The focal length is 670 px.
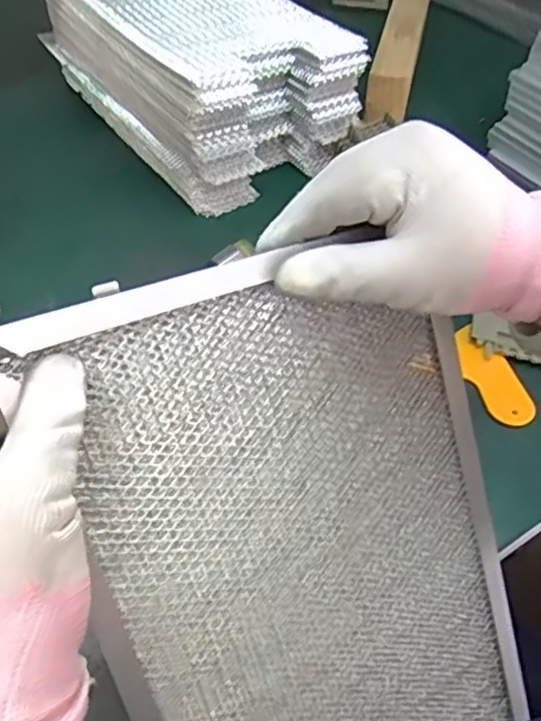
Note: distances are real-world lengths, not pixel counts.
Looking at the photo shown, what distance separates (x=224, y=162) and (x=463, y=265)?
1.423 ft

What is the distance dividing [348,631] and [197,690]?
0.082m

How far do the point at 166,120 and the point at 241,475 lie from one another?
1.516 feet

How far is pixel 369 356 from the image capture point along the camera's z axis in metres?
0.318

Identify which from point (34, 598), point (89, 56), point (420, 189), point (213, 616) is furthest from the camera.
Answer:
point (89, 56)

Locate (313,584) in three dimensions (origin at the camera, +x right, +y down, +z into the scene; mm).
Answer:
(21, 107, 317)

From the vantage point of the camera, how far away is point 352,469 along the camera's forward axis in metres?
0.322

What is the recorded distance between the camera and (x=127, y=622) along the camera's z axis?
0.904 ft

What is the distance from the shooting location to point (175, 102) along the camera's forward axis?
61.9 centimetres

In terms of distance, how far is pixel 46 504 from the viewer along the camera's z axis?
0.218 meters

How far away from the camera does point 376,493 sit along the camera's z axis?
0.332 metres

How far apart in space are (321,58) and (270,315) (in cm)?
46.3

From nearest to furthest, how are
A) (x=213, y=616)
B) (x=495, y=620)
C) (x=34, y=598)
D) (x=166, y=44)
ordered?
(x=34, y=598)
(x=213, y=616)
(x=495, y=620)
(x=166, y=44)

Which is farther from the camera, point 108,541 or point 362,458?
point 362,458

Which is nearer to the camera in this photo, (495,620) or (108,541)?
(108,541)

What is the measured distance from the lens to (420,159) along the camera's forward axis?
25.8 centimetres

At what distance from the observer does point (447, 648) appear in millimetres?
372

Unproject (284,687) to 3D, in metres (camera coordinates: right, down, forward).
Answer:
(0.007, 0.158, 0.321)

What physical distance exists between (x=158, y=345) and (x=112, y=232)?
1.531ft

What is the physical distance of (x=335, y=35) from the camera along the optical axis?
2.238 feet

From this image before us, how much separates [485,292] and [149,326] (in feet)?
0.445

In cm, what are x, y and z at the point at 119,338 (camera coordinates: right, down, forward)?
(-5.8, -0.9, 25.8)
